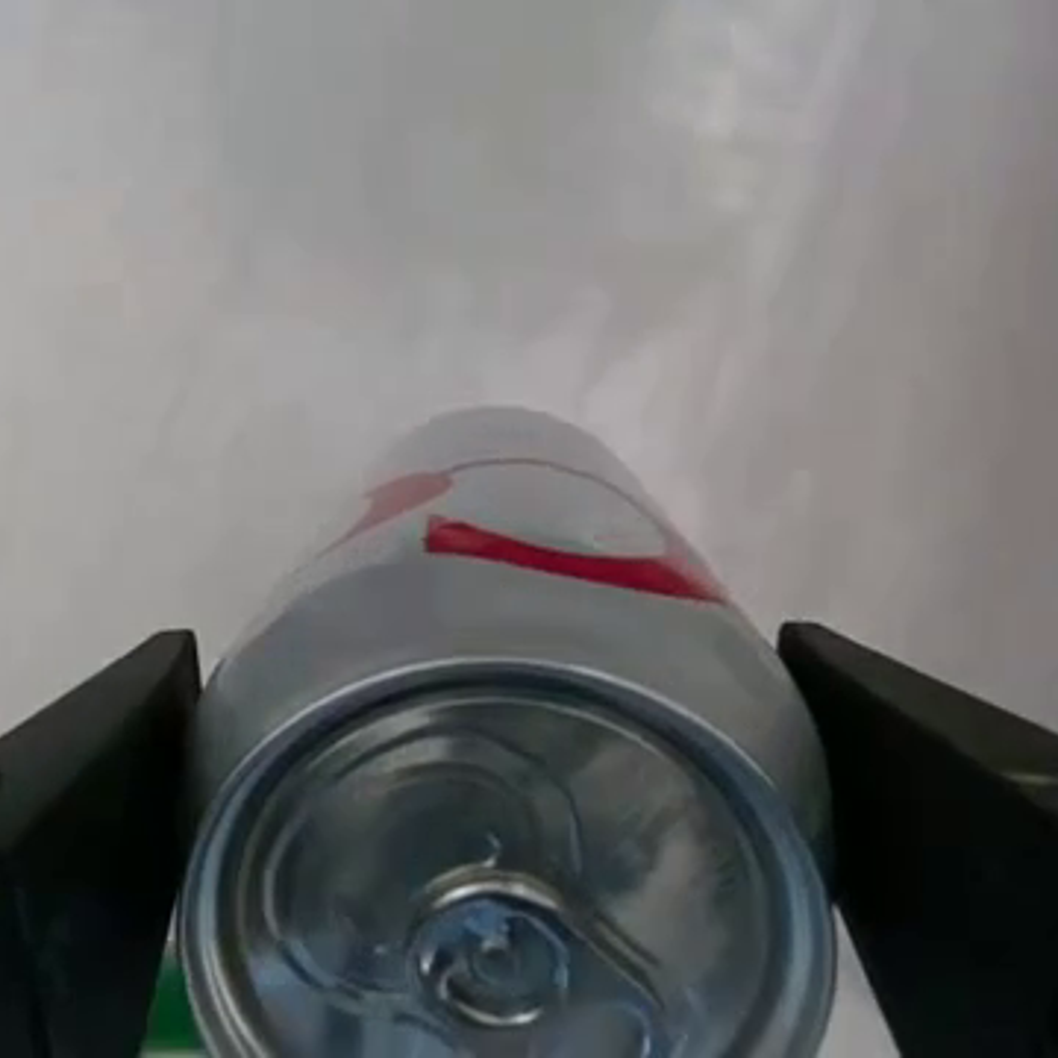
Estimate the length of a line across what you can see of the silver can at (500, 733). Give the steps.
Physical span ≈ 5.4 cm
Opposite edges: (195, 733), (812, 733)
Span in the image = 812 − 195 = 617 px
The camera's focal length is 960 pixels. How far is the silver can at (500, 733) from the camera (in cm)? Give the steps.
Depth = focal length × physical span / span in the image = 960 × 5.4 / 617 = 8.4 cm
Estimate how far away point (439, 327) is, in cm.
25.9
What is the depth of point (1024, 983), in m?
0.068
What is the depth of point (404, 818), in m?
0.079
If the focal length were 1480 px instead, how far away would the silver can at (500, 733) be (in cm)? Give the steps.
Depth = focal length × physical span / span in the image = 1480 × 5.4 / 617 = 13.0 cm
